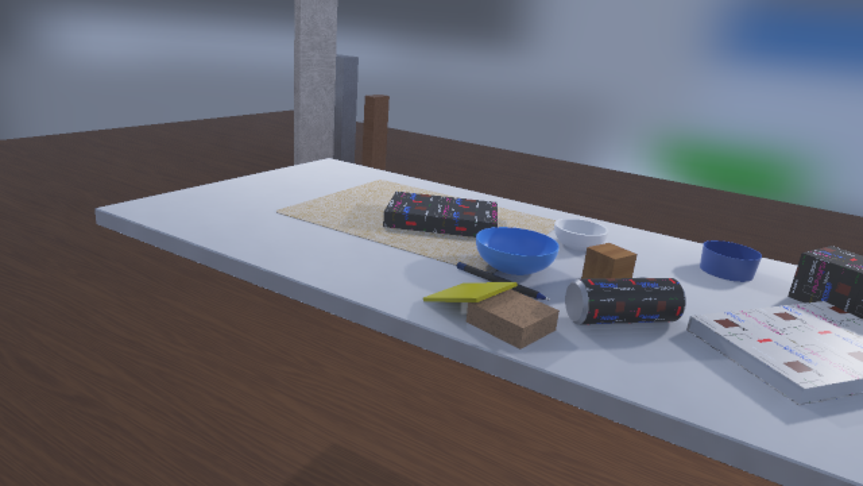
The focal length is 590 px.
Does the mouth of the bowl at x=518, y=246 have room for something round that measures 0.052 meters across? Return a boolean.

true

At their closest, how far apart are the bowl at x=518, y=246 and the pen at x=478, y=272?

0.014 meters

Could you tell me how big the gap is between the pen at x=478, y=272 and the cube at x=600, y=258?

0.101 meters

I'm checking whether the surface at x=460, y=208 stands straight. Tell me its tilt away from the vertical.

90°

